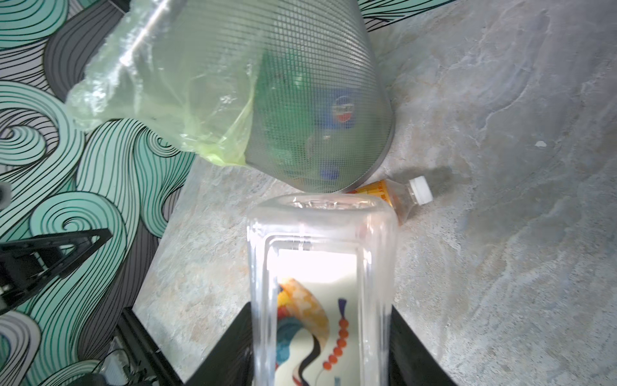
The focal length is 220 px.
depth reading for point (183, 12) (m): 0.110
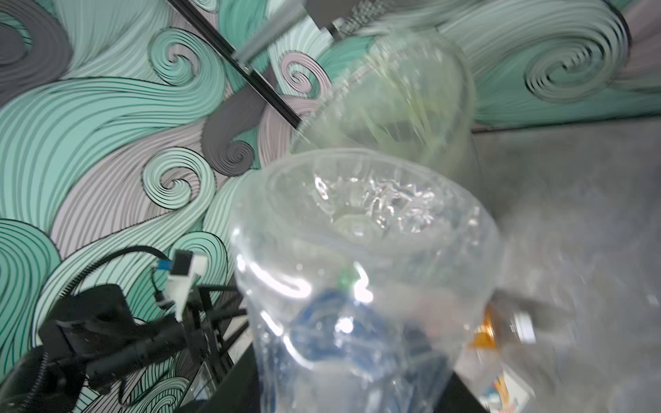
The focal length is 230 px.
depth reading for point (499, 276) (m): 0.363
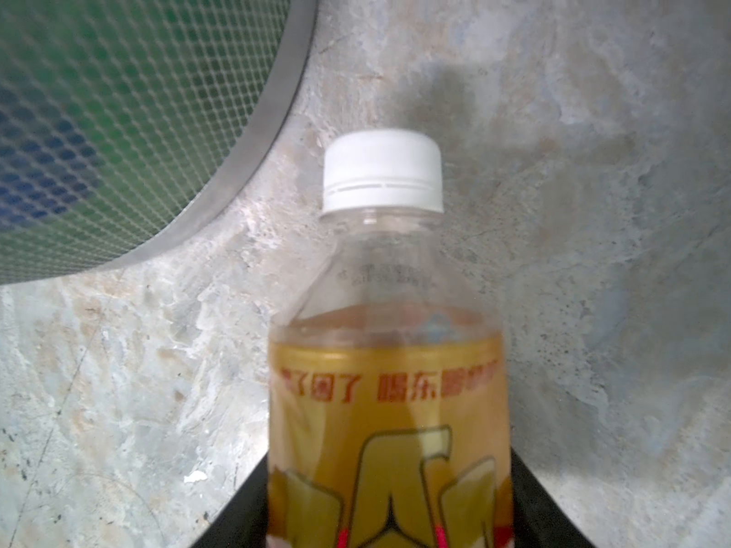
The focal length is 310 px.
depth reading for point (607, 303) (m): 0.094
